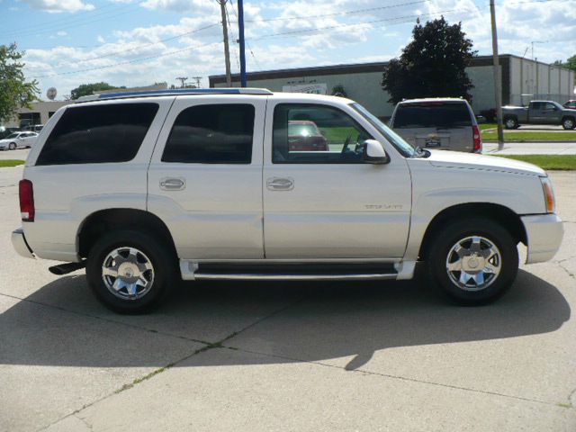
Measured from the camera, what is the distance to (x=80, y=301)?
660 cm

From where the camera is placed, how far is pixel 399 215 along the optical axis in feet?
19.0

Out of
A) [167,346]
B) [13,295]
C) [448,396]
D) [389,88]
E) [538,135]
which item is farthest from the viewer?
[389,88]

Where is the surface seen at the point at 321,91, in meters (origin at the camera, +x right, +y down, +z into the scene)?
(2.71, -10.01, 53.88)

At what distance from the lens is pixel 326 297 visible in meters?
6.50

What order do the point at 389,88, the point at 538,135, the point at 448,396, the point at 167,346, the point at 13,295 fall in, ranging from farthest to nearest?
the point at 389,88 > the point at 538,135 > the point at 13,295 > the point at 167,346 > the point at 448,396

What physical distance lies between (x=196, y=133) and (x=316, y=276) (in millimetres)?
1665

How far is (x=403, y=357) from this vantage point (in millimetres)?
4832

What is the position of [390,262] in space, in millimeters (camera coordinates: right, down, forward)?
(909, 412, 5965)

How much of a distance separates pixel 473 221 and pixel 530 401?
212 centimetres

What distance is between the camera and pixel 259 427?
3.82 metres

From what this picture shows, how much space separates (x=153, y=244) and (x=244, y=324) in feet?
3.52

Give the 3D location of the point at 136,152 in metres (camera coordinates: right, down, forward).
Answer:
(-1.36, -0.57, 6.00)

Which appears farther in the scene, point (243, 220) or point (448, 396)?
point (243, 220)

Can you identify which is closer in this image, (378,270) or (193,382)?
(193,382)

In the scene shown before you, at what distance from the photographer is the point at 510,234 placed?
618 cm

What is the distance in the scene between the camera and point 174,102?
6.11m

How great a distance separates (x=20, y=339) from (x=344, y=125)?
3275 millimetres

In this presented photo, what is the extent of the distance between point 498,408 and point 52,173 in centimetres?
423

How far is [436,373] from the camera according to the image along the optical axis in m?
4.50

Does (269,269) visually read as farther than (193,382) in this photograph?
Yes

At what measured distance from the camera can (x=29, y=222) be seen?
609 cm

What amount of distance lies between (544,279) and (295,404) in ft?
12.6
